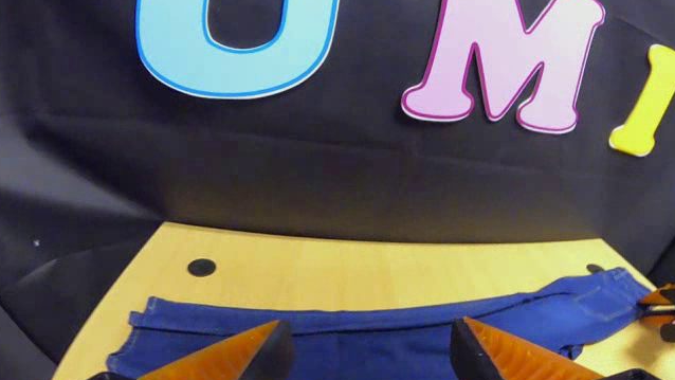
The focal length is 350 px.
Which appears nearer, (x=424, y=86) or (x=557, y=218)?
(x=424, y=86)

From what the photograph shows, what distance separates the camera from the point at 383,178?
1.937 ft

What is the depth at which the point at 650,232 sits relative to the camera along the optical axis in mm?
735

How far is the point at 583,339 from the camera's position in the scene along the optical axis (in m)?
0.430

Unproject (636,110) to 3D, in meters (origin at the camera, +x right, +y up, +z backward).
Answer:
(0.677, 0.197, -0.526)

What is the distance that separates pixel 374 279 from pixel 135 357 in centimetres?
44.7

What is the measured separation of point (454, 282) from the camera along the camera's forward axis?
621mm

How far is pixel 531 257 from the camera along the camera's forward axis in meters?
0.699

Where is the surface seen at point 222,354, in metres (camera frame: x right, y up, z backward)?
(-0.052, -0.082, -0.127)

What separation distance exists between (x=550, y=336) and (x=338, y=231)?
46.6 cm

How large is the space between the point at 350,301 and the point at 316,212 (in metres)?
0.197

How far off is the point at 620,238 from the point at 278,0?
110.2 cm

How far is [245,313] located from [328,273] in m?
0.185

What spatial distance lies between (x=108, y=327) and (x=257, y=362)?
477mm

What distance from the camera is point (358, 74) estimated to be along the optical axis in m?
0.475

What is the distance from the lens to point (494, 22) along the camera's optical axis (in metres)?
0.427

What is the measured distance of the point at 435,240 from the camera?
697mm

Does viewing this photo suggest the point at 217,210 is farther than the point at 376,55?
Yes

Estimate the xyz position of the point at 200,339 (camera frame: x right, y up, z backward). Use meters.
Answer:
(-0.210, -0.255, -0.435)

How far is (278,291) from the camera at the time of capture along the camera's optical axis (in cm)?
56.4
